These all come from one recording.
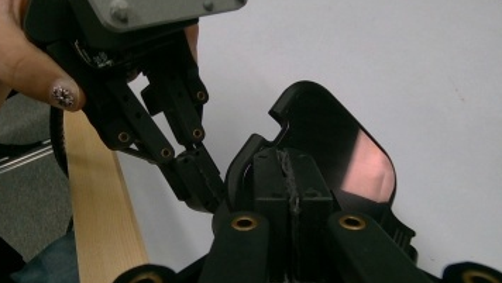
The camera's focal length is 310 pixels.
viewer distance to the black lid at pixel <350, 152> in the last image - 5.5 inches
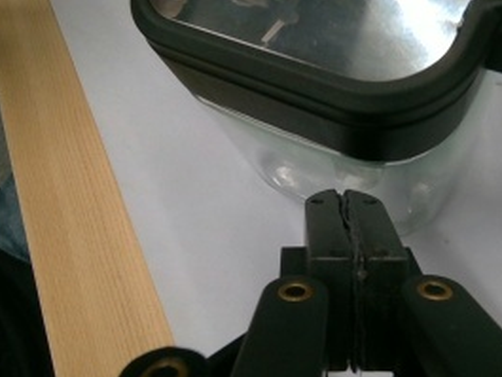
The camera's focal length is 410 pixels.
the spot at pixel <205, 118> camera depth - 7.3 inches
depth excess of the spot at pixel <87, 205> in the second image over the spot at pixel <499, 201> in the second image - 2.5 inches
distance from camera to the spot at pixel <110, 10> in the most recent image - 9.1 inches
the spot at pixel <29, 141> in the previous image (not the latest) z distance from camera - 50.2 inches
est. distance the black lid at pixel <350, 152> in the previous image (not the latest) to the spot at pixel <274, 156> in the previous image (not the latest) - 1.9 inches
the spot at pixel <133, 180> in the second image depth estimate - 7.4 inches
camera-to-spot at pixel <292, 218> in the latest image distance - 6.2 inches
